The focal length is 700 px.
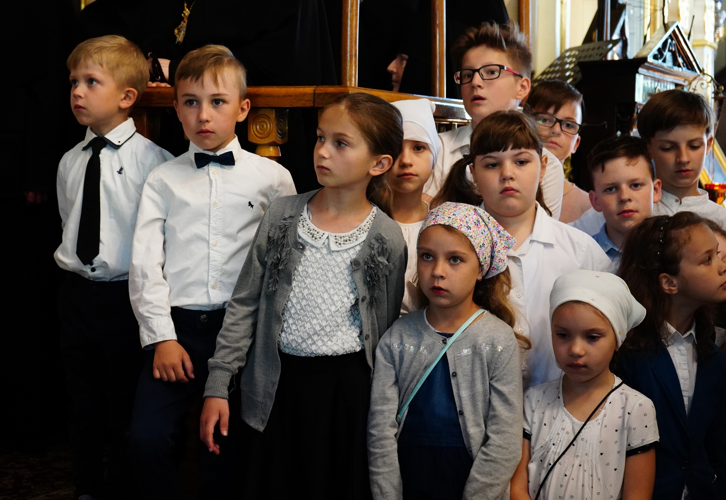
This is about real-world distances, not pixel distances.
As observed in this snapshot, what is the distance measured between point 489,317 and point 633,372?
53 cm

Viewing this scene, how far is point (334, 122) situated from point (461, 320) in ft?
2.40

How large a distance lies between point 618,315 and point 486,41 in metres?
1.41

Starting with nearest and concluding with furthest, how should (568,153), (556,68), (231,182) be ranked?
(231,182)
(568,153)
(556,68)

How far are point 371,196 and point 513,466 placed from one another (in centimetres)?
99

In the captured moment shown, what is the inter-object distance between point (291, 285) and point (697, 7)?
23.8ft

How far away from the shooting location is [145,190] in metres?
2.40

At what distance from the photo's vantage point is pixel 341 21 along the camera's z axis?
130 inches

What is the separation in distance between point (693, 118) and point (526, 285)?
1199mm

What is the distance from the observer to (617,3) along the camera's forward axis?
564cm

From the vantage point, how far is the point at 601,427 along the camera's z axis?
2.03 metres

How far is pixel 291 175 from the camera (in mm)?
2762

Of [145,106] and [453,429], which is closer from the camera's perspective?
[453,429]

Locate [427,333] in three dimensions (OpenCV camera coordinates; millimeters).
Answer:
(192, 252, 2105)

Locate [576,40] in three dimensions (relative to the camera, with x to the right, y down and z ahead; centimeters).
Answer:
(191, -187, 626)

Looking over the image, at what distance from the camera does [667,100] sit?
2.92m

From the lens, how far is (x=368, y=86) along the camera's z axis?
12.4 feet

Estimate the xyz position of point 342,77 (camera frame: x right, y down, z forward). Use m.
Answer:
(-0.08, -0.67, 2.72)

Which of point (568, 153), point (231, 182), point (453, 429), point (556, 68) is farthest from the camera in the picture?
point (556, 68)

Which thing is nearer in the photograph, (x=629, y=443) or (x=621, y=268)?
(x=629, y=443)

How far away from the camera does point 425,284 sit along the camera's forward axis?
6.83 feet

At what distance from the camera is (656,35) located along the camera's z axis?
5.00m
